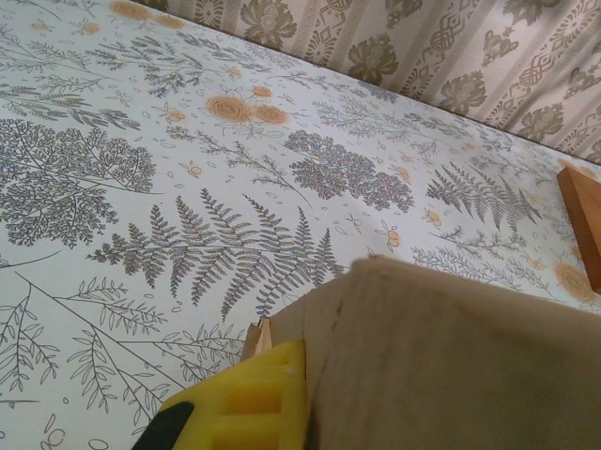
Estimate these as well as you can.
**Question:** How far back from the lens is the surface at [192, 249]? Use metres. Round it. Just the number.
**Answer:** 0.23

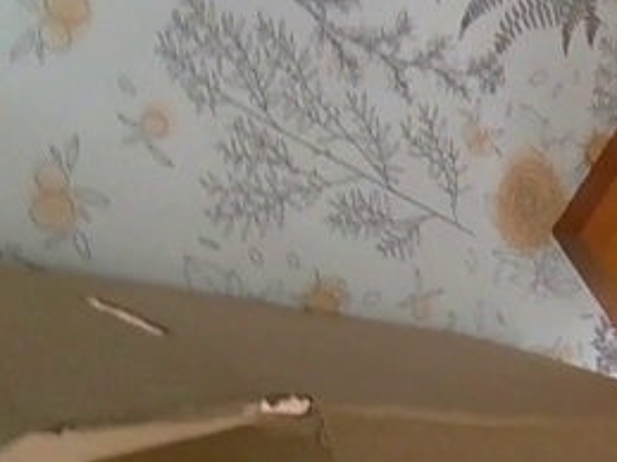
**Question:** How far back from the lens is the surface at [84, 191]? Use metres. Round it. Just the number.
**Answer:** 0.30

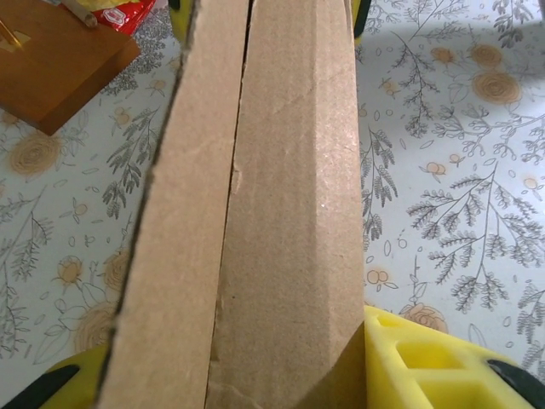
**Question:** How far back from the lens is the surface at [530, 319]? Use metres. Round it. Just the number.
**Answer:** 0.20

